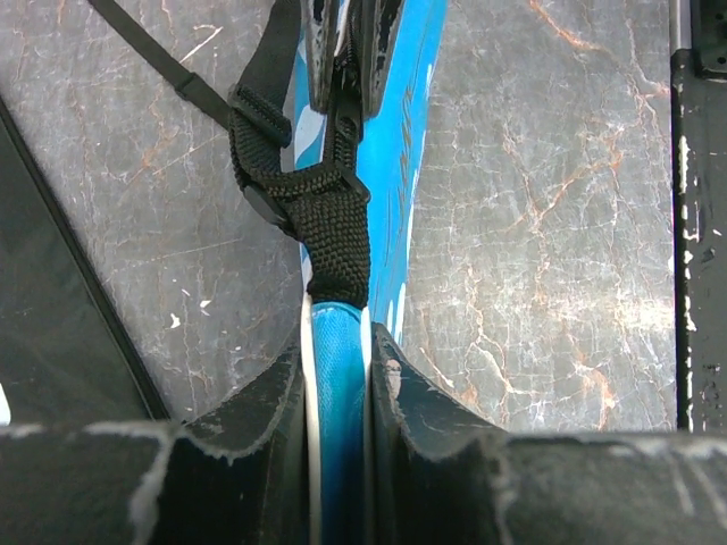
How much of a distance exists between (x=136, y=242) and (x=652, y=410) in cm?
38.4

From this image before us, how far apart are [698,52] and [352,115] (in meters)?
0.39

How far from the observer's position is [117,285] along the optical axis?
36.2 centimetres

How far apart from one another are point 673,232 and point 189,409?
1.200ft

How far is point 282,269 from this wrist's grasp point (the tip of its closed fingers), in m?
0.22

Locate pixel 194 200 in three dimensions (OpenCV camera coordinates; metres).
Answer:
(-0.131, -0.056, 0.377)

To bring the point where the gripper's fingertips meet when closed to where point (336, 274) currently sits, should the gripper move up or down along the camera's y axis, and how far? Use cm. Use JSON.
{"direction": "up", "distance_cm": 1.9}

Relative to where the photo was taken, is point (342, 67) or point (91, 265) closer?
point (342, 67)

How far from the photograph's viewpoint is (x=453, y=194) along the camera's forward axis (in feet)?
1.22

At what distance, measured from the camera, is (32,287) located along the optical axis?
340 millimetres

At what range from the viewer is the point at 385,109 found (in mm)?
143

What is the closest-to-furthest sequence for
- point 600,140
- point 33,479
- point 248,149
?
point 33,479 → point 248,149 → point 600,140

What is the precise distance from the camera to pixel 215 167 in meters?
0.38

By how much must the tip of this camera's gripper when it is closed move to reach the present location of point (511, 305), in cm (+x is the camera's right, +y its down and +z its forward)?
(11.0, 0.4, 19.9)

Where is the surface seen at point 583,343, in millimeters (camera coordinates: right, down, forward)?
(150, 49, 340)

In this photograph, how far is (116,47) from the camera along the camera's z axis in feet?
1.36

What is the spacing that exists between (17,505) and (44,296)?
14.57 inches

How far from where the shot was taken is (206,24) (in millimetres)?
418

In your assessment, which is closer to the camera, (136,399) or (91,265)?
(136,399)

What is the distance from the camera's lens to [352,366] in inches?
3.99

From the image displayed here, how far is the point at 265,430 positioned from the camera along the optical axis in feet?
0.24

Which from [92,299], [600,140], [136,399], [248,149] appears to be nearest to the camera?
[248,149]

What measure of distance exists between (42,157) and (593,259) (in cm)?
43.7

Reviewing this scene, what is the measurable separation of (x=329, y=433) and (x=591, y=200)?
1.085 ft

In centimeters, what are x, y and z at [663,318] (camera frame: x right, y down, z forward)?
(20.6, 3.2, 34.2)

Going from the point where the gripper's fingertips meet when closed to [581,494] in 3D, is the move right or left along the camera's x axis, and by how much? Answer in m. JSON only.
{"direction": "right", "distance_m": 0.020}

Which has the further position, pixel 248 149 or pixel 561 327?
pixel 561 327
